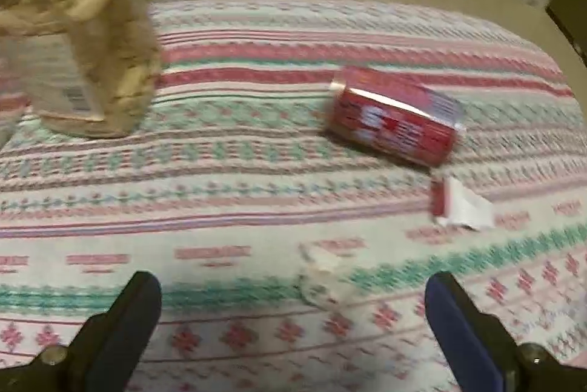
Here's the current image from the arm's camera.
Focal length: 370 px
### open gripper how much for the red can near (380,110)?
1) 1.3 inches
2) 3.7 inches
3) 1.8 inches
4) 2.6 inches
3) 1.8 inches

### Depth estimate for the red can near (380,110), please.
1) 14.6 inches
2) 42.9 inches
3) 8.5 inches
4) 25.0 inches
3) 8.5 inches

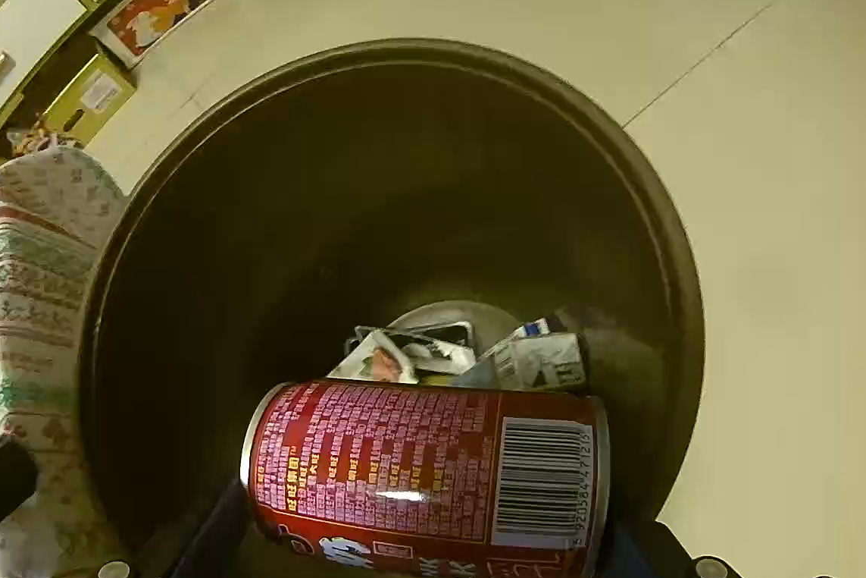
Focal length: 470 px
### open gripper how much for the red drink can near (483,486)?
1) 0.9 inches
2) 1.8 inches
2) 1.8 inches

### Depth estimate for the dark round trash bin near (370,181), please.
1) 10.0 inches
2) 6.7 inches
1) 10.0 inches

